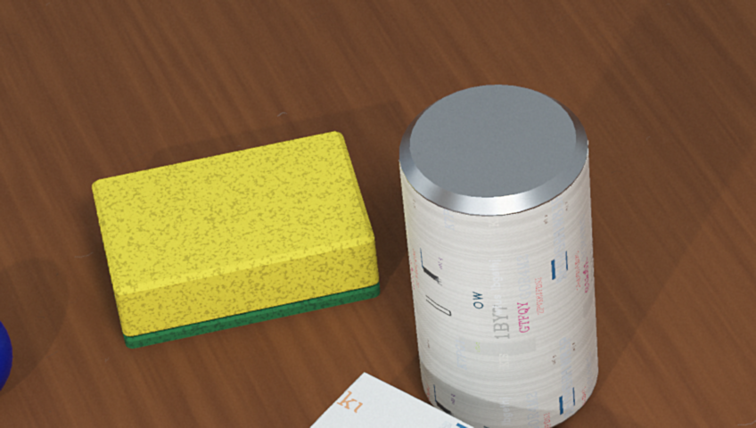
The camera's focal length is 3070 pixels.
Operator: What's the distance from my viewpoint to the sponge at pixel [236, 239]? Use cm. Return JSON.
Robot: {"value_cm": 117.2}
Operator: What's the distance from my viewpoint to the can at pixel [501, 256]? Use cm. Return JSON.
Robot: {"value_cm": 106.2}
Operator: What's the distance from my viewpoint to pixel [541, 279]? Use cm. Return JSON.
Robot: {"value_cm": 107.4}
